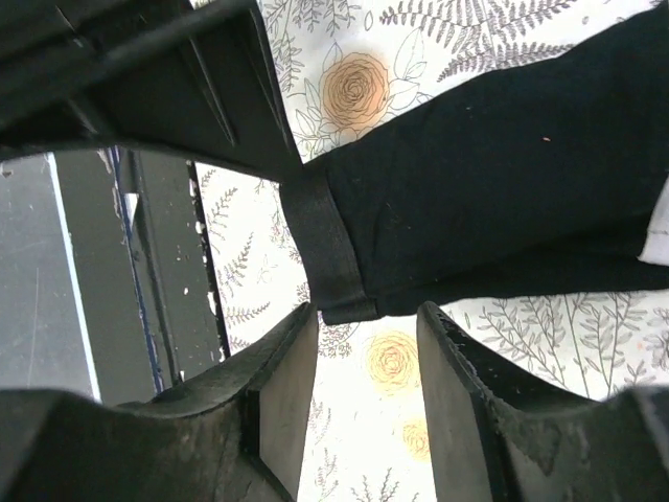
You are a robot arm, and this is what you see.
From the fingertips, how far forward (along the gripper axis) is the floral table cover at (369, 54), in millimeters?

approx. 148 mm

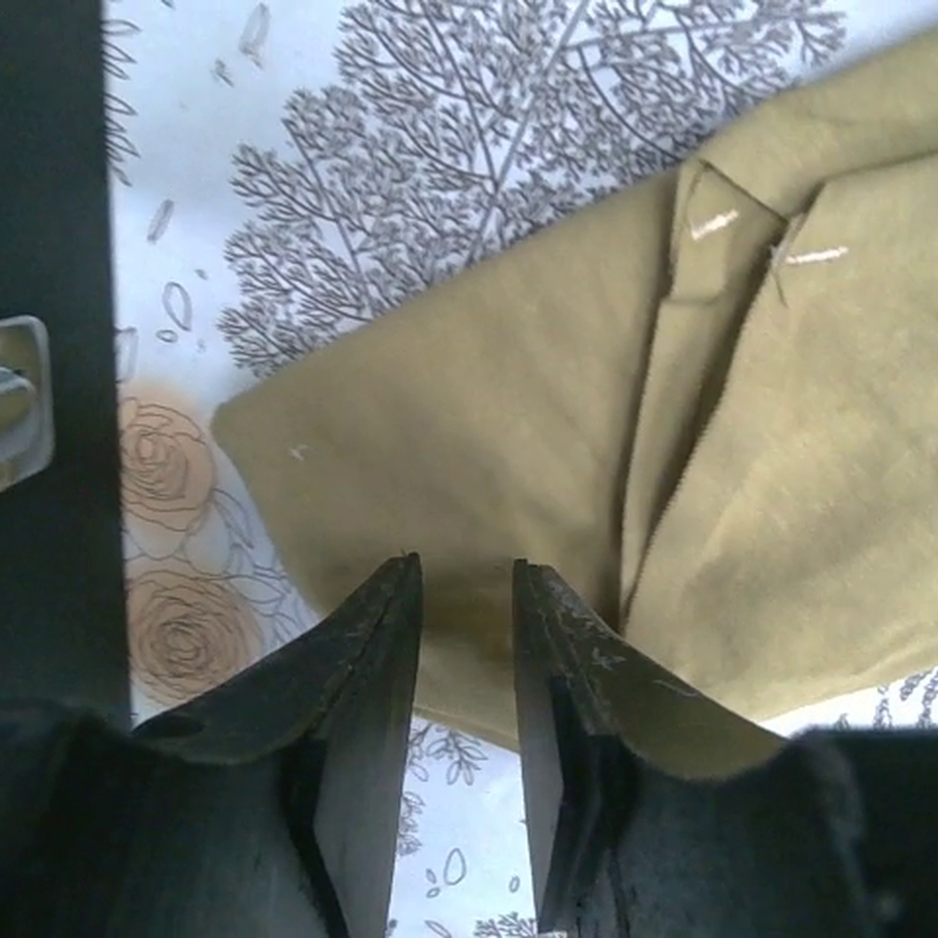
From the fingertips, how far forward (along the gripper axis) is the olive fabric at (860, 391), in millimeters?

approx. 13 mm

